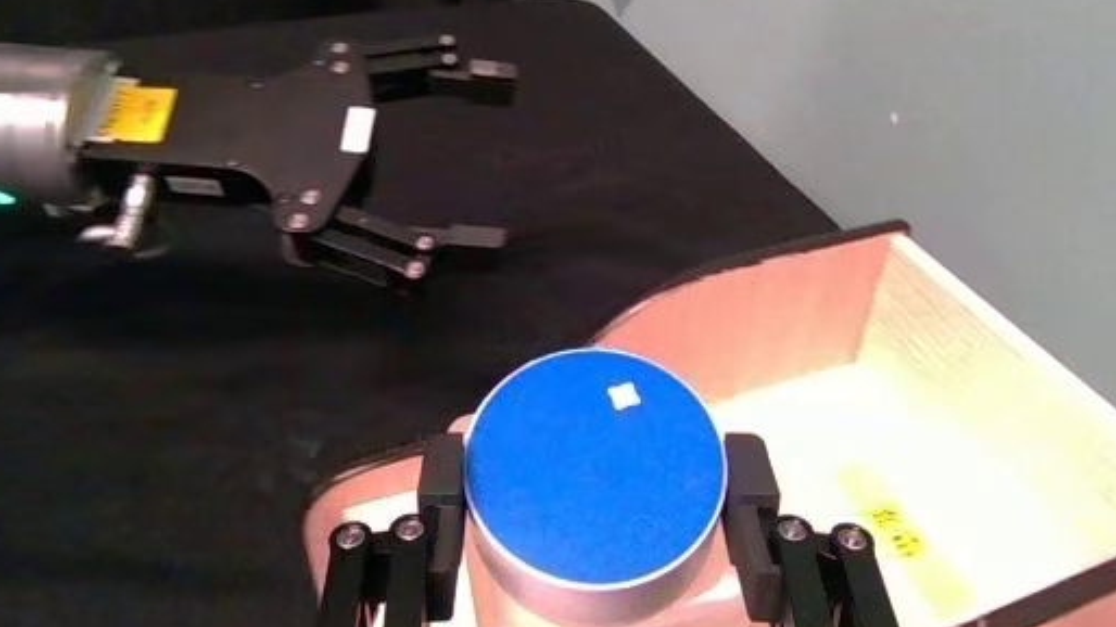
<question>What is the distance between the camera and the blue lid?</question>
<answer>5.8 inches</answer>
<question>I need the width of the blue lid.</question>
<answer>1.7 inches</answer>
